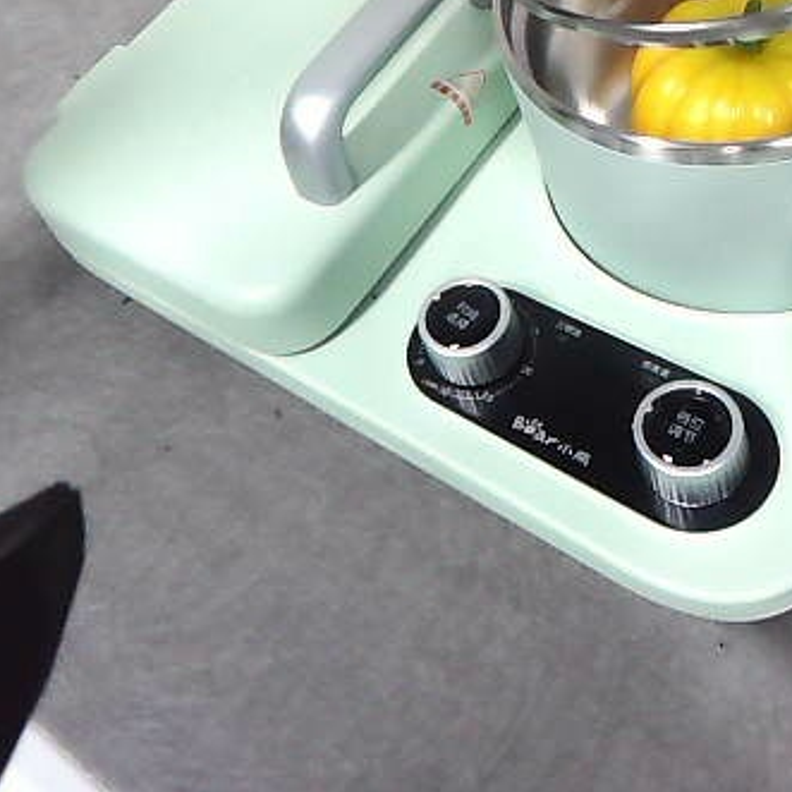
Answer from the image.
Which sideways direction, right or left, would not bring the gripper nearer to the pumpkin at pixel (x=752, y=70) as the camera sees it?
left

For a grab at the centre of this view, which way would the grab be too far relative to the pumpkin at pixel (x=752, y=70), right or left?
left

